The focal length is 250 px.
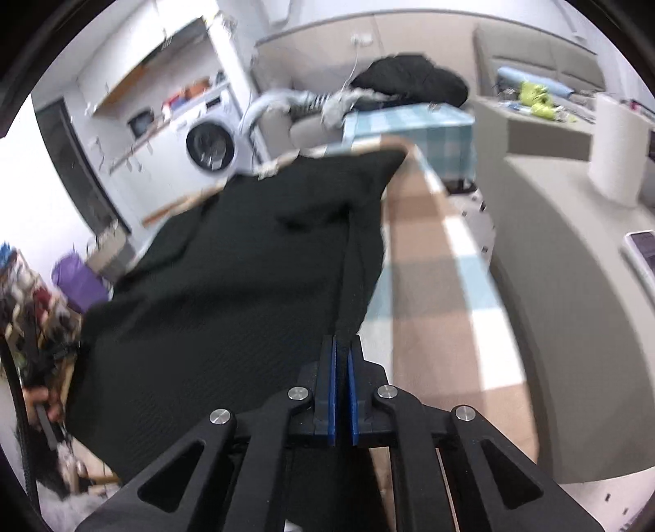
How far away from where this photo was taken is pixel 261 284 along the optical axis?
266 millimetres

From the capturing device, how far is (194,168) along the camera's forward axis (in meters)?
2.012

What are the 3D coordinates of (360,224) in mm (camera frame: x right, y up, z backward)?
(28, 69, -287)

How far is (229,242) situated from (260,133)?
1.627 m

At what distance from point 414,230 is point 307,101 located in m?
1.815

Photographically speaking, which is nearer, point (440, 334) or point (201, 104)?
point (440, 334)

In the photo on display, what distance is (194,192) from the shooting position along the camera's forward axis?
2228 mm

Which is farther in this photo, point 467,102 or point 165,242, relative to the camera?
point 467,102

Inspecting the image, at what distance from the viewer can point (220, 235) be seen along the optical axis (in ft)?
1.240

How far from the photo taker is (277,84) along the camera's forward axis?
1.566m

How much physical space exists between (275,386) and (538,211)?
32.2cm

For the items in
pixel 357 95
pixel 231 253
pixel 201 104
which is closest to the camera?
pixel 231 253

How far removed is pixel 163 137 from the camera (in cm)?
173.6

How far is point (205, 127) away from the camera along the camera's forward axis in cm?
161.5

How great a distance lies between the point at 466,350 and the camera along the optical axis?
0.173m

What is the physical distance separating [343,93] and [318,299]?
1.684 meters

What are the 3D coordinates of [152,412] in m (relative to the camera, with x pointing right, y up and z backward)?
(-0.184, -0.130, -0.175)

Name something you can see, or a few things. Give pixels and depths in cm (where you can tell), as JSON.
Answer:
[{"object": "checked cloth", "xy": [433, 286], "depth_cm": 22.3}, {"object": "grey counter", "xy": [573, 254]}]
